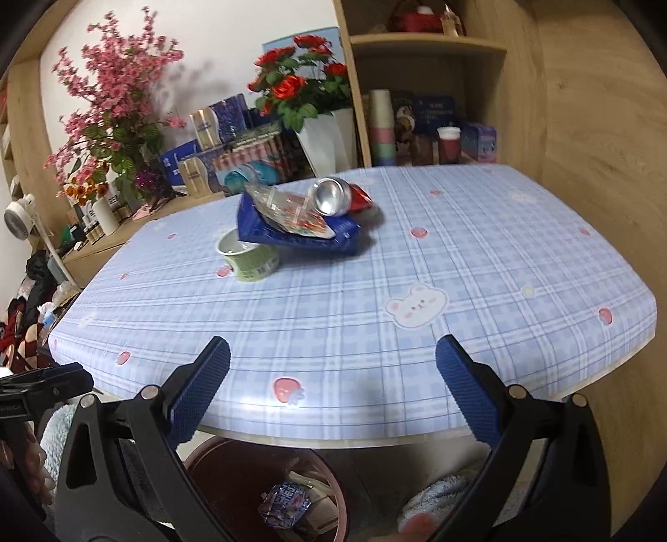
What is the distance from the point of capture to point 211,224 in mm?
536

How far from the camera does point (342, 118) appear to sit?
575 mm

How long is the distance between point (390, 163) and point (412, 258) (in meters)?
0.44

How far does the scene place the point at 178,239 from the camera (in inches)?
20.48

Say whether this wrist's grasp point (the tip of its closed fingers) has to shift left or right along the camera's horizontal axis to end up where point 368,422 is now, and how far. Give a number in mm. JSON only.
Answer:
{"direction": "right", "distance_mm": 26}

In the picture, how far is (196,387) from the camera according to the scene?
7.7 centimetres

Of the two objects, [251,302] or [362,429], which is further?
[251,302]

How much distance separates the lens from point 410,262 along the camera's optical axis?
12.22 inches

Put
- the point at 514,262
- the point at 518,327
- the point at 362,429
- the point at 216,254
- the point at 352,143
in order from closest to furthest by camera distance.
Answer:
the point at 362,429, the point at 518,327, the point at 514,262, the point at 216,254, the point at 352,143

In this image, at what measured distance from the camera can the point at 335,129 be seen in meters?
0.58

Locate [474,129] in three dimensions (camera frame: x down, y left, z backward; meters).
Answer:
(-0.417, -0.424, -0.609)

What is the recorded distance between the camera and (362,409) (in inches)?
7.17

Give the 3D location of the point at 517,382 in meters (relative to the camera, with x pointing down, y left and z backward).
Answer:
(0.097, -0.156, -0.160)

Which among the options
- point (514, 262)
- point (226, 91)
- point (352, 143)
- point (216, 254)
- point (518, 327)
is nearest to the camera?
point (518, 327)

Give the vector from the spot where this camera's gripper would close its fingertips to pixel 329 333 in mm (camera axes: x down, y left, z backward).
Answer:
(28, 6, -118)

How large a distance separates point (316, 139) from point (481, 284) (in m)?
0.53

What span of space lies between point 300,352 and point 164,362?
0.571 feet

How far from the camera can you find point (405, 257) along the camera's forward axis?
12.56 inches

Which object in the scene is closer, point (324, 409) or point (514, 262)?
point (324, 409)

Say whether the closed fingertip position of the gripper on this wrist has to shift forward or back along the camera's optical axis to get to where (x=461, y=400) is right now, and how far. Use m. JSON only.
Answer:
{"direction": "back", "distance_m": 0.049}

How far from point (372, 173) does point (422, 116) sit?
1.251 ft

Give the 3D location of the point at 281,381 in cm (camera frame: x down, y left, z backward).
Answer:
(10.2, 4.7, -21.1)

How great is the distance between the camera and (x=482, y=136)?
59.6cm

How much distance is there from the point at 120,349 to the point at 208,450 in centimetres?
20.2

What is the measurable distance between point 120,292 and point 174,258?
0.480 ft

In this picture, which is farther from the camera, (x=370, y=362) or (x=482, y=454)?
(x=482, y=454)

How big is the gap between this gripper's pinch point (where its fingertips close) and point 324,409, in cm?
9.9
